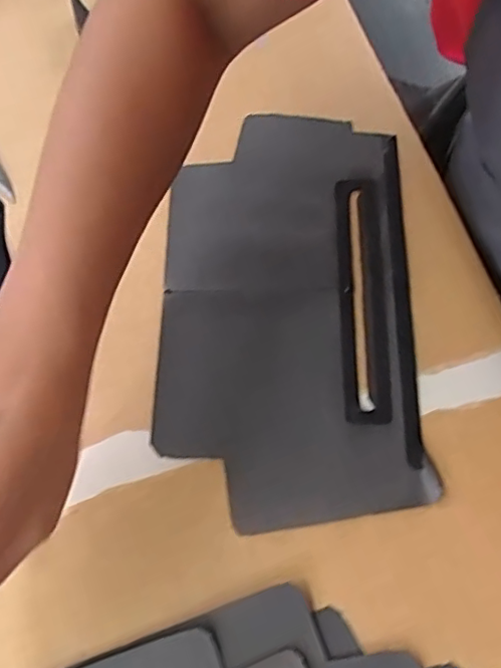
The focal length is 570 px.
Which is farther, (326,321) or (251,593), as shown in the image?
(326,321)

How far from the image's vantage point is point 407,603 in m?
0.319

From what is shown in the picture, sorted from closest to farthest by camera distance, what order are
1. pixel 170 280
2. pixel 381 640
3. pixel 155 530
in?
pixel 381 640 < pixel 155 530 < pixel 170 280

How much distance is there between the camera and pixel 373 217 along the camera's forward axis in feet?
1.316

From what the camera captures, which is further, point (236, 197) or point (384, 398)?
point (236, 197)

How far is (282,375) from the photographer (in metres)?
0.369

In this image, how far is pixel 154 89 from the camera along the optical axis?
30.2 cm

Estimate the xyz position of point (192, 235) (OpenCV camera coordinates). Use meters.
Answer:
(-0.041, -0.070, 0.405)

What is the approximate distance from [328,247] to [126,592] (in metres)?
0.252

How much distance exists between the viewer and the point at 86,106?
29.3 centimetres

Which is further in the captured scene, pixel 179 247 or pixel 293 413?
pixel 179 247

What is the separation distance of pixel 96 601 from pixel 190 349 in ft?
0.518

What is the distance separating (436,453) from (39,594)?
0.247m

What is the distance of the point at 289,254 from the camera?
0.400 m

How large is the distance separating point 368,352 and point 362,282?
0.158 feet

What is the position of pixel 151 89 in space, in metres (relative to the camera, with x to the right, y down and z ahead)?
(-0.052, -0.129, 0.301)

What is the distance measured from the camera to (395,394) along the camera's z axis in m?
0.357

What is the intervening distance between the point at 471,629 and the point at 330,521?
92 millimetres

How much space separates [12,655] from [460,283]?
35.2cm

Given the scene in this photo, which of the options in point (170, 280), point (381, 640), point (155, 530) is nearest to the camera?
point (381, 640)

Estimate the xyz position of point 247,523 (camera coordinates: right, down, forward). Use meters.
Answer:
(-0.002, 0.112, 0.339)

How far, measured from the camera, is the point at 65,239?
0.275m

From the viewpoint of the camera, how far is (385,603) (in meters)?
0.320
